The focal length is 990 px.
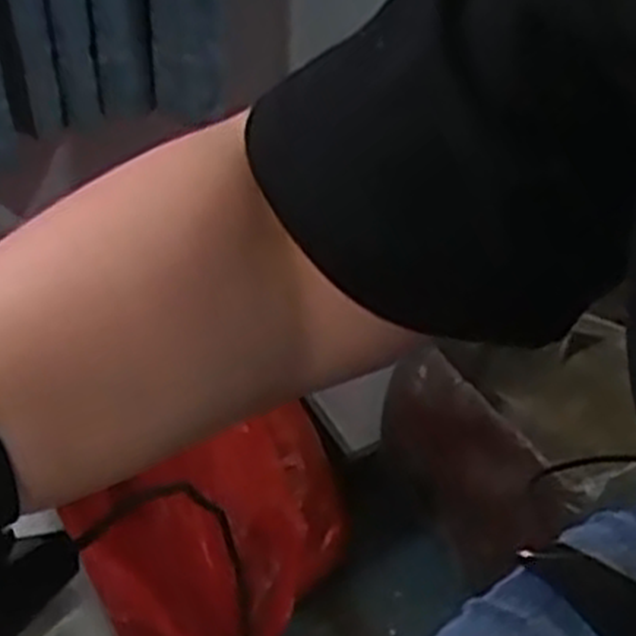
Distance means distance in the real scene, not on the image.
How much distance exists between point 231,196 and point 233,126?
0.108 ft

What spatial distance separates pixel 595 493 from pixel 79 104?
0.621 m

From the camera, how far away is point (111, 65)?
0.908 metres

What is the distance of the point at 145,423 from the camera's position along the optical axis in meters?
0.315

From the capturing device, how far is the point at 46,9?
838 mm

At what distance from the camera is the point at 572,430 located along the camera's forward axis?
1.132 meters

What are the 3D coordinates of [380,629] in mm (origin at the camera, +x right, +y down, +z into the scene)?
(78, 384, 1183)

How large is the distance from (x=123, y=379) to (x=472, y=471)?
0.798m

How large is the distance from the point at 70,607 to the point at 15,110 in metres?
0.584

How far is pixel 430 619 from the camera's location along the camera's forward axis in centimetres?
116.8

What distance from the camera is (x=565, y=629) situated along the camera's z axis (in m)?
0.454

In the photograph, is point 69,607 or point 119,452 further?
point 69,607

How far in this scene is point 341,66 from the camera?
0.317 metres

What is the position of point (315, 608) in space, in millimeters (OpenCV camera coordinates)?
(-3, 358, 1184)

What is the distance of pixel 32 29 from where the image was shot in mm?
837

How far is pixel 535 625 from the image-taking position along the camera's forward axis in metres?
0.462

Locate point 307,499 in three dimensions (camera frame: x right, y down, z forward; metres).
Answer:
(-0.012, 0.208, 1.112)

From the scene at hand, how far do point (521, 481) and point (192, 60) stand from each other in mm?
525

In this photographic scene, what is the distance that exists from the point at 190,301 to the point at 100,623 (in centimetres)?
12.5
